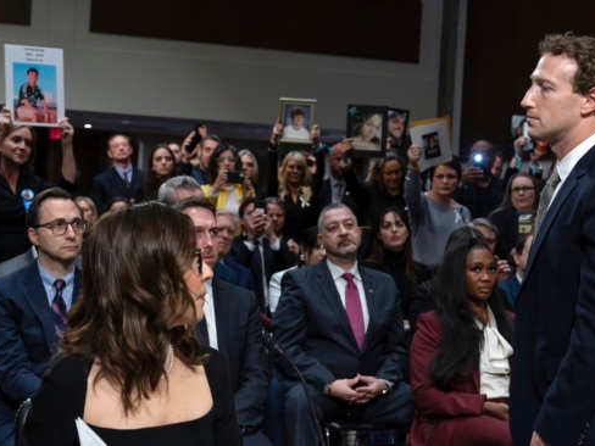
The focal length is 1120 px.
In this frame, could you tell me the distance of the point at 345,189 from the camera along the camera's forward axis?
329 inches

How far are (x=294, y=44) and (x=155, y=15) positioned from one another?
1.67 metres

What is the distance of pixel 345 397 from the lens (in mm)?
5214

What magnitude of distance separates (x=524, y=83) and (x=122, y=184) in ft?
19.2

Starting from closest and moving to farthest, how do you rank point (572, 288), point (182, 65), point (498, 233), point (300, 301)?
point (572, 288), point (300, 301), point (498, 233), point (182, 65)

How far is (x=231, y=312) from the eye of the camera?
4.61m

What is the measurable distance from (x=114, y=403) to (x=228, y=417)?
27 cm

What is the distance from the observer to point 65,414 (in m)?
2.22

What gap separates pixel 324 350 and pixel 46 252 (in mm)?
1501

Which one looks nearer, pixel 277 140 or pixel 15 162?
pixel 15 162

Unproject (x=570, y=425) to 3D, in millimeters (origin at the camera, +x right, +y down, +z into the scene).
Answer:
(629, 469, 2594)

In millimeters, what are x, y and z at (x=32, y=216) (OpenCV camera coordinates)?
(-1146, -29, 4826)

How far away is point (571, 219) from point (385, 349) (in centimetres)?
299

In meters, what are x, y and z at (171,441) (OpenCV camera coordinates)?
(-0.25, 0.44, 2.23)

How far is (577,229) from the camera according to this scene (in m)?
2.68

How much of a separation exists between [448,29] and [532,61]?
4.86 ft

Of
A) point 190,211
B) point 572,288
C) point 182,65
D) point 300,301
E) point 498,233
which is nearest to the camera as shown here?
point 572,288

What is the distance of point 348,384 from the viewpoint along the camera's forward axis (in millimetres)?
5245

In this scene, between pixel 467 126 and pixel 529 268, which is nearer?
pixel 529 268

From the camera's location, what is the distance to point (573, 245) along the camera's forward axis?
2.68m

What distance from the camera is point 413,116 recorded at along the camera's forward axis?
13.2 m

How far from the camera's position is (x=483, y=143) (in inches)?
379

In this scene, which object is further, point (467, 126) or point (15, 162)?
point (467, 126)
